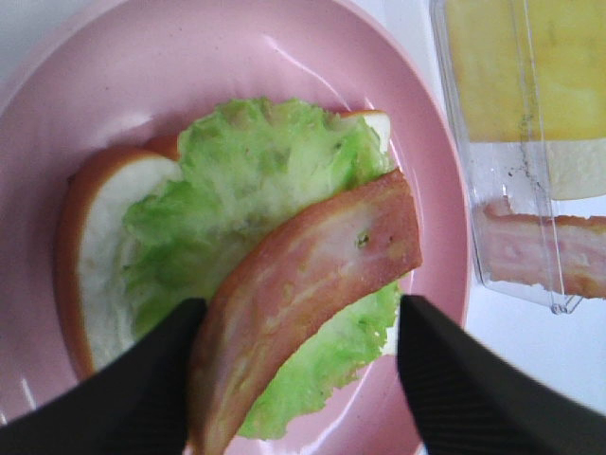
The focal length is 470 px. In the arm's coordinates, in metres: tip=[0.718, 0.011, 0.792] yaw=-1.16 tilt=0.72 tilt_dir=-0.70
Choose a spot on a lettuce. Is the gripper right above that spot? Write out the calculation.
Lettuce: at (259, 158)
Going straight down, the gripper lands at: (272, 317)
Offset right in the image ≈ 0.012 m, ignoring height (the point only appears left of the landing spot because of the viewpoint)
Offset up in the image ≈ 0.045 m
Image right, in the arm's axes = (cos(yaw), sin(yaw)) = (cos(-1.16), sin(-1.16)) = (0.399, -0.917)
Image up, in the arm's axes = (-sin(yaw), cos(yaw)) = (0.917, 0.399)
Move = offset right × image right + offset up × image up = 0.012 × (0.399, -0.917) + 0.045 × (0.917, 0.399) = (0.046, 0.007) m
Goal = tip + move = (0.718, 0.011) + (0.046, 0.007) = (0.764, 0.018) m
Length of the move = √(0.046² + 0.007²) = 0.047 m
Lined up (within 0.02 m)? 0.047 ≥ 0.02, so no
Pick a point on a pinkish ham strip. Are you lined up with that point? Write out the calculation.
Pinkish ham strip: at (512, 236)
Going straight down, the gripper lands at: (272, 317)
Offset right in the image ≈ 0.186 m
Offset up in the image ≈ 0.007 m
Image right, in the arm's axes = (cos(yaw), sin(yaw)) = (cos(-1.16), sin(-1.16)) = (0.399, -0.917)
Image up, in the arm's axes = (-sin(yaw), cos(yaw)) = (0.917, 0.399)
Move = offset right × image right + offset up × image up = 0.186 × (0.399, -0.917) + 0.007 × (0.917, 0.399) = (0.081, -0.168) m
Goal = tip + move = (0.718, 0.011) + (0.081, -0.168) = (0.799, -0.157) m
Length of the move = √(0.081² + (-0.168)²) = 0.187 m
Lined up (within 0.02 m)? 0.187 ≥ 0.02, so no
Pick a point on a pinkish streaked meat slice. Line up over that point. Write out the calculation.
Pinkish streaked meat slice: at (352, 242)
Going straight down, the gripper lands at: (272, 317)
Offset right in the image ≈ 0.048 m
Offset up in the image ≈ 0.015 m
Image right, in the arm's axes = (cos(yaw), sin(yaw)) = (cos(-1.16), sin(-1.16)) = (0.399, -0.917)
Image up, in the arm's axes = (-sin(yaw), cos(yaw)) = (0.917, 0.399)
Move = offset right × image right + offset up × image up = 0.048 × (0.399, -0.917) + 0.015 × (0.917, 0.399) = (0.033, -0.038) m
Goal = tip + move = (0.718, 0.011) + (0.033, -0.038) = (0.751, -0.027) m
Length of the move = √(0.033² + (-0.038)²) = 0.050 m
Already lined up (within 0.02 m)? 0.050 ≥ 0.02, so no
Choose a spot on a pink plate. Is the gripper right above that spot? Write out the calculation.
Pink plate: at (131, 70)
Going straight down, the gripper lands at: (272, 317)
Offset right in the image ≈ -0.024 m
Offset up in the image ≈ 0.070 m
Image right, in the arm's axes = (cos(yaw), sin(yaw)) = (cos(-1.16), sin(-1.16)) = (0.399, -0.917)
Image up, in the arm's axes = (-sin(yaw), cos(yaw)) = (0.917, 0.399)
Move = offset right × image right + offset up × image up = -0.024 × (0.399, -0.917) + 0.070 × (0.917, 0.399) = (0.055, 0.050) m
Goal = tip + move = (0.718, 0.011) + (0.055, 0.050) = (0.773, 0.061) m
Length of the move = √(0.055² + 0.050²) = 0.074 m
Lined up (within 0.02 m)? 0.074 ≥ 0.02, so no
